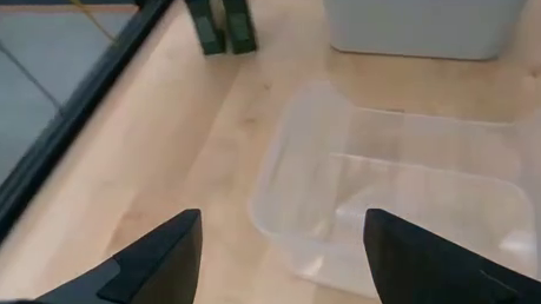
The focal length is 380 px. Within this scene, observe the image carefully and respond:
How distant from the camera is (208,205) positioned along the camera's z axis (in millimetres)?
344

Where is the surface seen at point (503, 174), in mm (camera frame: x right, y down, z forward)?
(190, 19, 322)

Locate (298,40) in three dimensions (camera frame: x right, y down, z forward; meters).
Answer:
(0.034, -0.137, 0.478)

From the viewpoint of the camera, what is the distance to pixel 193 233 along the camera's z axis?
0.093 metres

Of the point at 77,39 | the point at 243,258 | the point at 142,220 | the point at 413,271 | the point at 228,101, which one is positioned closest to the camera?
the point at 413,271

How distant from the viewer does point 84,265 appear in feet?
1.057

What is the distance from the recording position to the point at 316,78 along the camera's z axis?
0.430 metres

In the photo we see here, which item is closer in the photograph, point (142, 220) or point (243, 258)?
point (243, 258)

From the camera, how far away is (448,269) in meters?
0.070

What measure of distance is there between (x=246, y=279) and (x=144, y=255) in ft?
0.770

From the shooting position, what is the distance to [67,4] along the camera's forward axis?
2.550 meters

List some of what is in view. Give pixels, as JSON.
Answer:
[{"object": "clear tray", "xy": [420, 209]}]

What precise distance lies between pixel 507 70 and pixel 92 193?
43.3cm

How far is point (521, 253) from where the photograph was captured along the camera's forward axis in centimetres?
28.0

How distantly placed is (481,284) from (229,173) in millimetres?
309

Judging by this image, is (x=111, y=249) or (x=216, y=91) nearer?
(x=111, y=249)

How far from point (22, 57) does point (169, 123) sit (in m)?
2.316

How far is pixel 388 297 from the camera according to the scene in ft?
0.303
